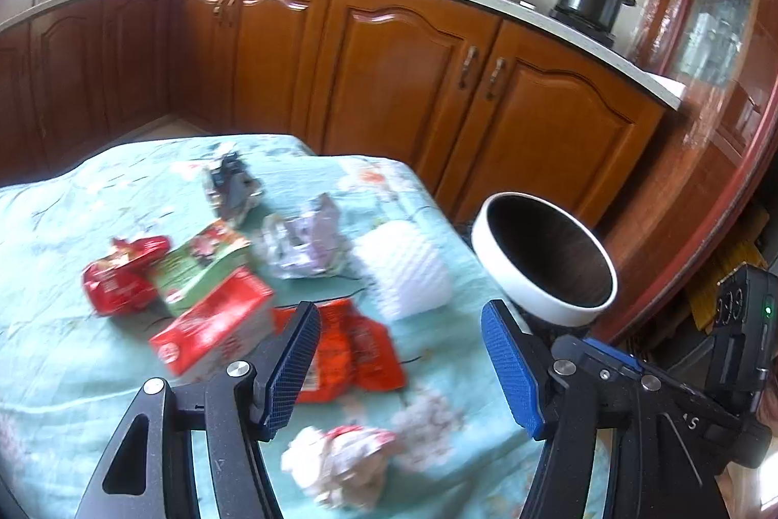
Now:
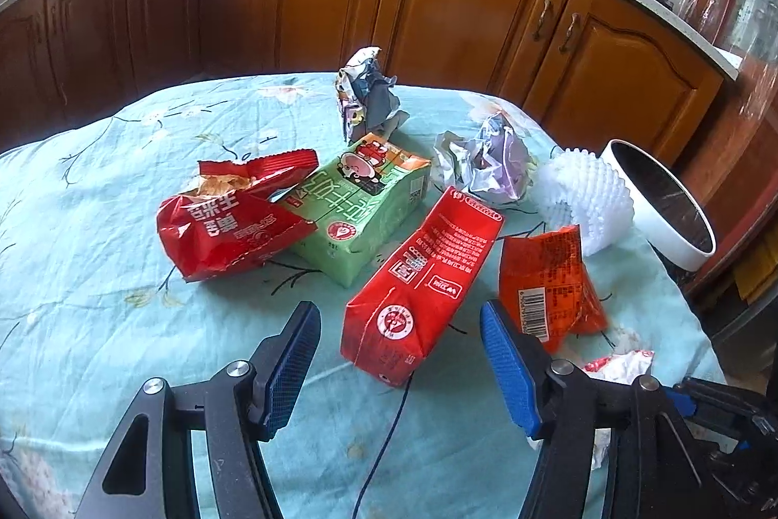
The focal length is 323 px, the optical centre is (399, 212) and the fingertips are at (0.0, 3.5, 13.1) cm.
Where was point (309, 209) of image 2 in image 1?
[159, 278]
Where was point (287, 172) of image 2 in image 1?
[153, 251]
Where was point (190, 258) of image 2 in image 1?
[99, 303]
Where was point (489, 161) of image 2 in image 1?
[304, 239]
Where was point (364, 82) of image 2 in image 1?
[219, 175]
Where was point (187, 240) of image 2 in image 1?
[98, 292]
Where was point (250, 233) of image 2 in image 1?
[124, 292]
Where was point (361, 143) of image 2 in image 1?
[207, 227]
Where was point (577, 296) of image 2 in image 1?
[344, 359]
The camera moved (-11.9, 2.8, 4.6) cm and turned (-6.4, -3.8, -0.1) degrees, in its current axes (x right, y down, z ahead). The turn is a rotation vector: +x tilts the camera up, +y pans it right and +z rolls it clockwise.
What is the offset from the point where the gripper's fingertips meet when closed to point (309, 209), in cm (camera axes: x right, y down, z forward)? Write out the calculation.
Same point in image 1: (159, 278)
Lens distortion: too large to triangulate
Depth ≈ 15.5 cm
Right of the camera = (x - centre x) * depth / focal length = (309 - 399) * 15.5 / 323 = -4.3 cm
Down from the camera = (y - centre y) * depth / focal length = (209 - 212) * 15.5 / 323 = -0.1 cm
Offset = (right, down, depth) - fingertips = (-4.3, -0.1, 15.5) - (0.0, 3.5, 13.1) = (-4.3, -3.6, 2.4) cm
If I closed now, would that point be between the fingertips? no
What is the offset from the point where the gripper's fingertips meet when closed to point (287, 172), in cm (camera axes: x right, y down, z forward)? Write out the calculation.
Same point in image 1: (153, 251)
Lens distortion: too large to triangulate
Depth ≈ 15.9 cm
Right of the camera ≈ -5.8 cm
Down from the camera ≈ -2.1 cm
Offset = (right, down, depth) - fingertips = (-5.8, -2.1, 15.9) - (0.0, 3.5, 13.1) = (-5.8, -5.6, 2.8) cm
If I closed now, would that point be between the fingertips? no
